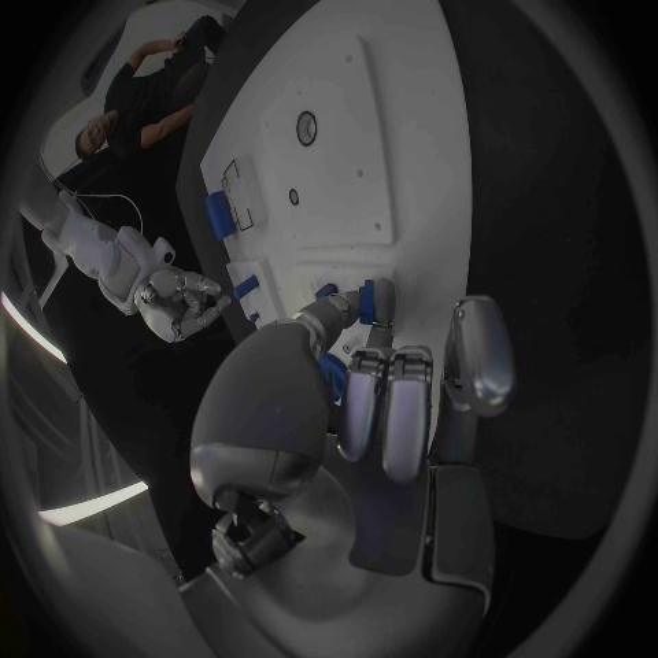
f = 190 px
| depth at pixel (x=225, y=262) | 372 millimetres |
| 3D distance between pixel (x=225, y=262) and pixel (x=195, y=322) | 142 millimetres |
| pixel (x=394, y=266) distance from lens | 132 millimetres |
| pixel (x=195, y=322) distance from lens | 284 millimetres |
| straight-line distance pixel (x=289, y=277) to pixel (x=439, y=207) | 174 millimetres |
